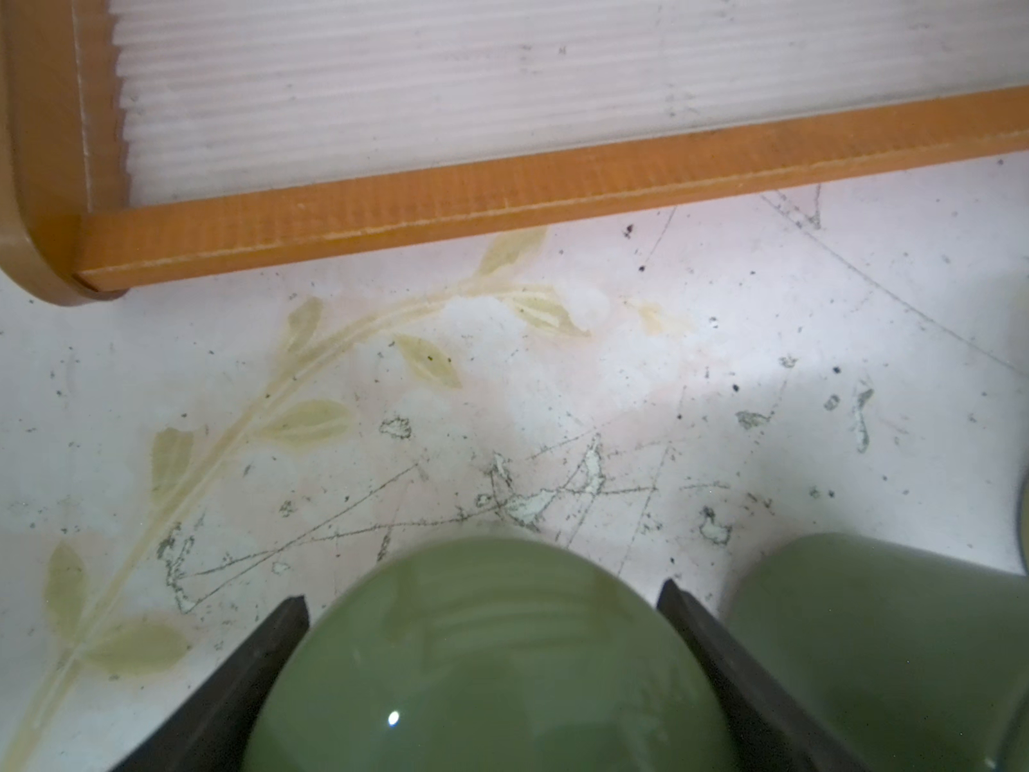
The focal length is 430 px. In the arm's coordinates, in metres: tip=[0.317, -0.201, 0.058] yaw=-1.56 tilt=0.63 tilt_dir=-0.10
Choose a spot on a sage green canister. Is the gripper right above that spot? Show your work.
Sage green canister: at (945, 661)
Spot straight below the gripper: (473, 565)
Gap right in the image ~ 0.093 m
Gap up in the image ~ -0.006 m
Image right, in the arm's axes = (cos(yaw), sin(yaw)) = (cos(-1.56), sin(-1.56)) = (0.011, -1.000)
Image up, in the arm's axes = (-sin(yaw), cos(yaw)) = (1.000, 0.011)
Move = gap right * image right + gap up * image up = 0.093 * (0.011, -1.000) + (-0.006) * (1.000, 0.011) = (-0.005, -0.093) m
Target = tip + move = (0.317, -0.201) + (-0.005, -0.093) = (0.312, -0.294) m
Length of the move = sqrt((-0.005)**2 + (-0.093)**2) = 0.093 m
Lined up (within 0.02 m)? 0.093 >= 0.02, so no
